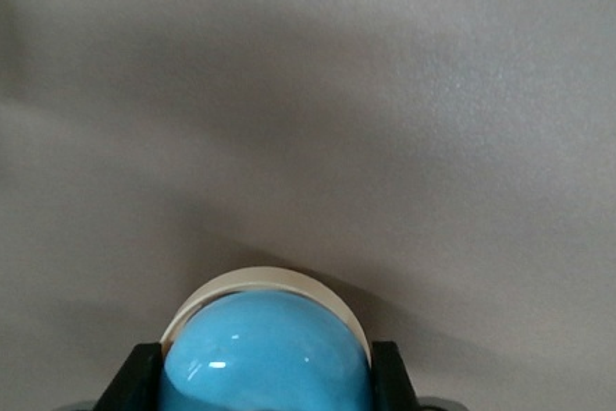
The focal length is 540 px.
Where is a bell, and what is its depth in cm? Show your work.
Location: (263, 392)
Opposite edges: (161, 384), (370, 384)
Size in the image = 370 - 161 = 209 px
Actual size ≈ 5.3 cm
Distance from the camera = focal length * actual size / size in the image = 540 * 5.3 / 209 = 13.7 cm
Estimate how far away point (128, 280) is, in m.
0.171
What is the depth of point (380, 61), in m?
0.154
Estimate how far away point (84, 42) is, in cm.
15.8
